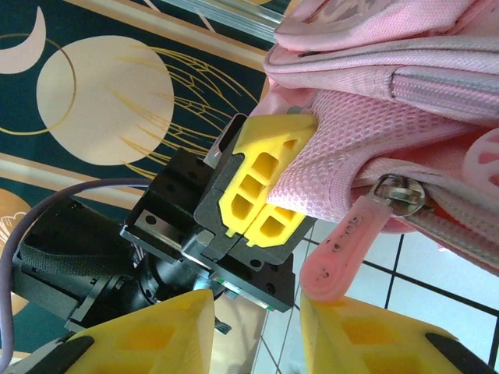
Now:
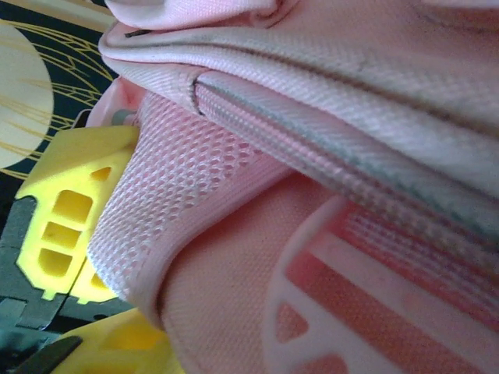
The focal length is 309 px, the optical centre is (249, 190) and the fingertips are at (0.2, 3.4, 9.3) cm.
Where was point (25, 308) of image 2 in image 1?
[212, 240]
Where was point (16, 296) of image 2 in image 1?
[210, 229]
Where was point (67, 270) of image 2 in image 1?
[247, 216]
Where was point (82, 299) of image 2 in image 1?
[250, 242]
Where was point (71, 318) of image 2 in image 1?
[234, 259]
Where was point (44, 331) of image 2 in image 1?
[215, 263]
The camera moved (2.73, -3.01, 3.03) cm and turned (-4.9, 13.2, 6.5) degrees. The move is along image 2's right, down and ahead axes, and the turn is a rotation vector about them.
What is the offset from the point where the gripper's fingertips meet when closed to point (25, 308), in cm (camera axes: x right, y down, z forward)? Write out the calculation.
Match in image 1: (212, 240)
Lens distortion: small
Corrected for the turn = (212, 240) rotated by (4.9, -13.2, -6.5) degrees = (142, 223)
Disparity in x = 142 - 25 = 117 px
Pixels from centre = 142 - 249 = -107 px
Depth = (focal length * move right - pixels from centre * move ahead) / disparity = (309 * 2.73 - (-107) * 3.03) / 117 = (843.57 - (-324.21)) / 117 = 1167.78 / 117 = 10.0 cm
Right of the camera = (x - centre x) * depth / focal length = (25 - 249) * 10.0 / 309 = -7.2 cm
Down from the camera = (y - centre y) * depth / focal length = (308 - 190) * 10.0 / 309 = 3.8 cm
From the fingertips = (right, down, depth) - fingertips = (-7.2, 3.8, 10.0) - (0.2, 3.4, 9.3) = (-7.4, 0.4, 0.7) cm
Between the fingers? no
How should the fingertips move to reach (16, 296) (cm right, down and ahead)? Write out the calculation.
Match in image 1: (210, 229)
Lens distortion: small
Corrected for the turn = (210, 229) rotated by (4.9, -13.2, -6.5) degrees = (138, 212)
Disparity in x = 138 - 16 = 122 px
Pixels from centre = 138 - 249 = -111 px
Depth = (focal length * move right - pixels from centre * move ahead) / disparity = (309 * 2.73 - (-111) * 3.03) / 122 = (843.57 - (-336.33)) / 122 = 1179.9 / 122 = 9.7 cm
Right of the camera = (x - centre x) * depth / focal length = (16 - 249) * 9.7 / 309 = -7.3 cm
Down from the camera = (y - centre y) * depth / focal length = (296 - 190) * 9.7 / 309 = 3.3 cm
From the fingertips = (right, down, depth) - fingertips = (-7.3, 3.3, 9.7) - (0.2, 3.4, 9.3) = (-7.5, -0.1, 0.4) cm
Between the fingers? no
